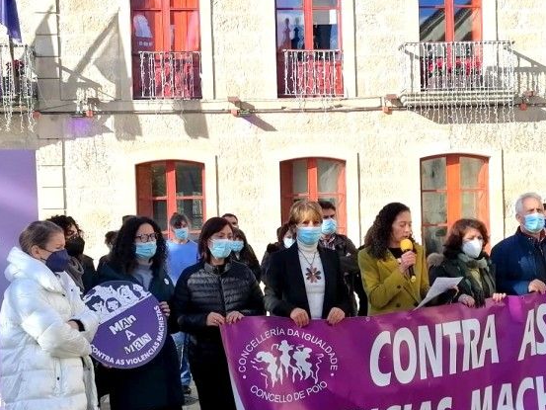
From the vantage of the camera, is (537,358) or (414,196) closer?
(537,358)

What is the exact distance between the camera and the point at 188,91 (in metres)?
14.7

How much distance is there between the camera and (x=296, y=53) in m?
14.8

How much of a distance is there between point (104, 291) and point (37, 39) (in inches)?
421

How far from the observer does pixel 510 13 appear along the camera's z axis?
15030 mm

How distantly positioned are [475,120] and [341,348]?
10.8m

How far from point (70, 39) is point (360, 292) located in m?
10.2

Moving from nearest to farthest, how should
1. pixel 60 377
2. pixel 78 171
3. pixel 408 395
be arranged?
pixel 60 377 → pixel 408 395 → pixel 78 171

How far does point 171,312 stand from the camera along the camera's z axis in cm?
508

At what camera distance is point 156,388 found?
490 centimetres

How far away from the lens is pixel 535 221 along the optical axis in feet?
19.4

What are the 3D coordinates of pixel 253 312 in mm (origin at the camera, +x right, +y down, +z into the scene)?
(-123, 681, 5003)

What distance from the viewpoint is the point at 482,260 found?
219 inches

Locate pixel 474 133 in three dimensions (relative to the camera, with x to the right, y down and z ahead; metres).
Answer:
(3.83, -1.35, 14.91)

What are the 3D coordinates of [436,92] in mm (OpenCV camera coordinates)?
(3034, -2078, 14563)

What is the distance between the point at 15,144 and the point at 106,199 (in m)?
1.83

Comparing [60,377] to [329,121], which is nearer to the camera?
[60,377]

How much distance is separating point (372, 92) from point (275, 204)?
2.78m

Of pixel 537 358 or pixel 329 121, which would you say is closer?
pixel 537 358

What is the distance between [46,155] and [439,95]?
23.7 ft

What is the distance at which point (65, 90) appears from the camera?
1439 cm

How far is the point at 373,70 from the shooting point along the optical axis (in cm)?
1485

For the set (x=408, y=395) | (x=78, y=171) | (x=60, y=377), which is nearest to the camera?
(x=60, y=377)
